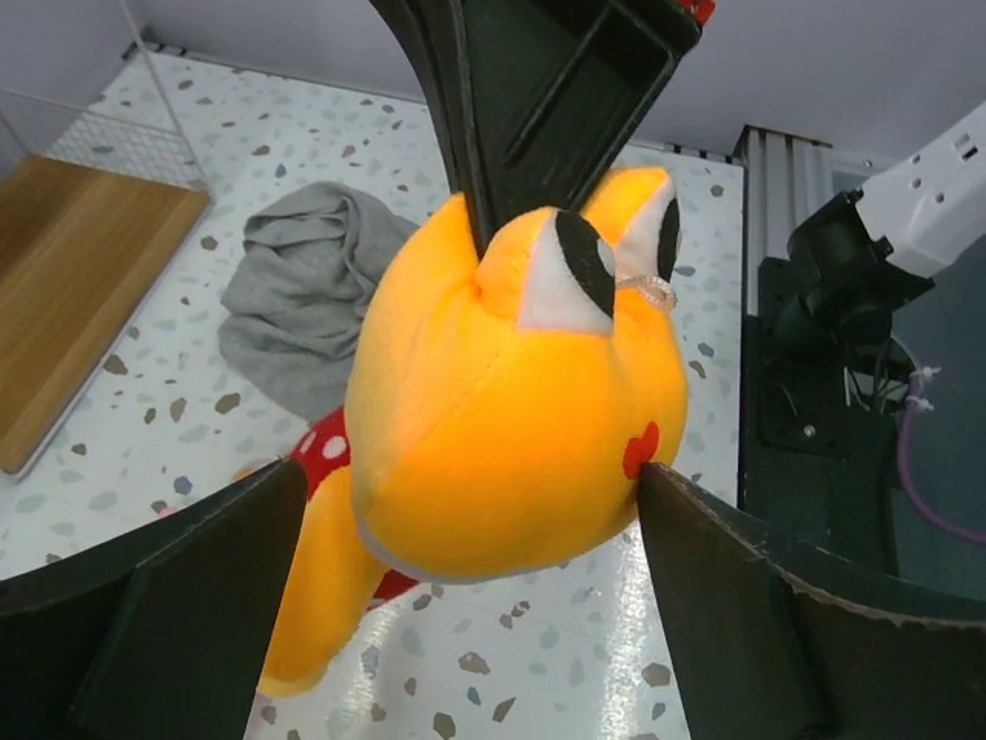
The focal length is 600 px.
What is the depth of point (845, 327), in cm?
41.5
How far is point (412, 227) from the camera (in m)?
0.559
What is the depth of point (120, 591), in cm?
7.4
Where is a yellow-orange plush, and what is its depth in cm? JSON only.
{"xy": [515, 393], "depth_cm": 11.8}
